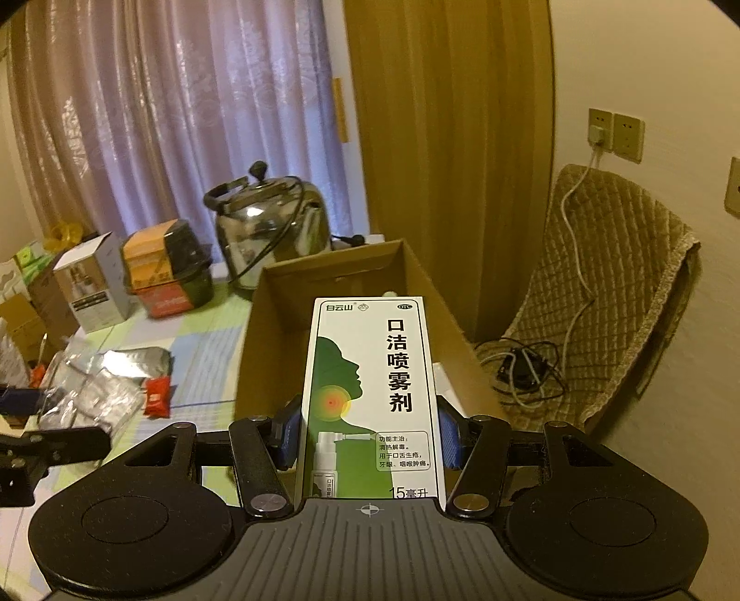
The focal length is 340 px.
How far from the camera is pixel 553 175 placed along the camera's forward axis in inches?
29.89

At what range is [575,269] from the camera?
668 mm

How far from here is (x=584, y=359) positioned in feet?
2.112

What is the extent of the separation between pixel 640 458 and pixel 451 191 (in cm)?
77.9

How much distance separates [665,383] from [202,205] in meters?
1.842

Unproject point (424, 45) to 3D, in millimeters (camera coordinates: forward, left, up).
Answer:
(555, -115, 585)

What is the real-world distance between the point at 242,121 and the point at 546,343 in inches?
57.77

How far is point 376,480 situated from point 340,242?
27.77 inches

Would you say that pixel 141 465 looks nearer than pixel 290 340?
Yes

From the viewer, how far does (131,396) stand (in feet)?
1.509

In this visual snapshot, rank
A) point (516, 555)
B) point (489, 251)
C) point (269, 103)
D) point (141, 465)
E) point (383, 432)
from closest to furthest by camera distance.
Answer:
point (516, 555) < point (141, 465) < point (383, 432) < point (489, 251) < point (269, 103)

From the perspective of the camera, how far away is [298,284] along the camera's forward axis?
1.628ft

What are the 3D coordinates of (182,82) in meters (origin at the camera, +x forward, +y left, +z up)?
(1.086, 0.826, 1.052)

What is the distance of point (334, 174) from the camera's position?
147.9 centimetres

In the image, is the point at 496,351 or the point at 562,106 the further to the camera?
the point at 496,351

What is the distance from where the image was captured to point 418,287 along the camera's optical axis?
0.453 metres

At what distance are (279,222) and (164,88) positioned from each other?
1278mm

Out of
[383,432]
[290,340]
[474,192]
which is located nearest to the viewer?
[383,432]

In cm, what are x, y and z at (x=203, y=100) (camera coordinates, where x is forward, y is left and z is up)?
(117.6, 73.9, 97.7)

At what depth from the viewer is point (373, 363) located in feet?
0.449

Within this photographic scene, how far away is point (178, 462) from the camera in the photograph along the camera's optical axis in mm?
63

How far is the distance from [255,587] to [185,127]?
170.5 centimetres

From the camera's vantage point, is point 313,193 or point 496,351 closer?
point 313,193
